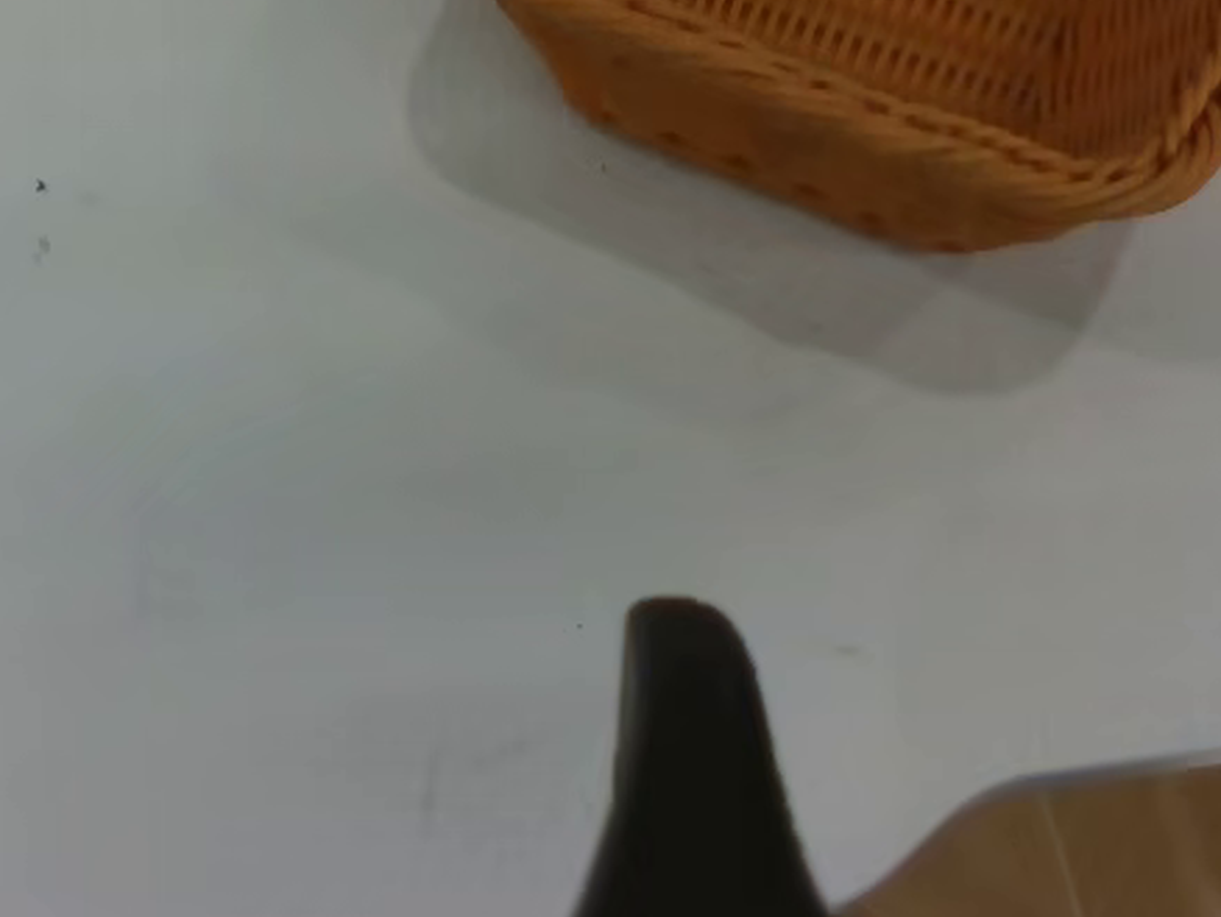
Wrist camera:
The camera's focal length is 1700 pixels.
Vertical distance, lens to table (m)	0.42
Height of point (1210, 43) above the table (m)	0.09
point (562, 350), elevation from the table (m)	0.00
